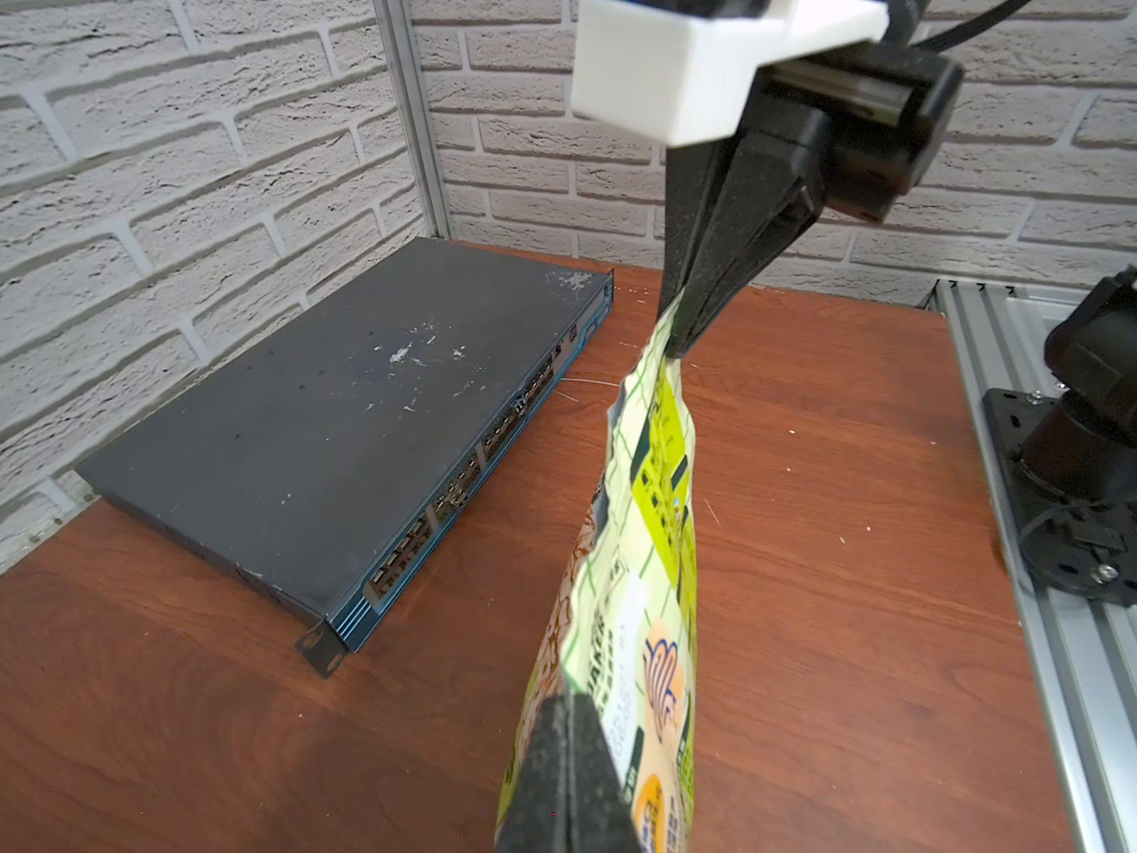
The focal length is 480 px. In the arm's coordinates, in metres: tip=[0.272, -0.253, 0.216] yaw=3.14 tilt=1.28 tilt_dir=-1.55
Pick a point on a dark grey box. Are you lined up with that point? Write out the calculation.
Dark grey box: pixel (308, 469)
Going straight down, the gripper lands at: (570, 710)
Gap right in the picture ≈ -0.216 m
Gap up in the picture ≈ 0.220 m
Picture right, in the arm's axes = (cos(yaw), sin(yaw)) = (cos(3.14), sin(3.14)) = (-1.000, 0.002)
Picture up, in the arm's axes = (-sin(yaw), cos(yaw)) = (-0.002, -1.000)
Move = gap right × picture right + gap up × picture up = -0.216 × (-1.000, 0.002) + 0.220 × (-0.002, -1.000) = (0.216, -0.220) m
New position = tip + move = (0.272, -0.253) + (0.216, -0.220) = (0.488, -0.473) m
Length of the move = √(0.216² + (-0.220)²) = 0.308 m
Lined up (within 0.02 m)? 0.308 ≥ 0.02, so no
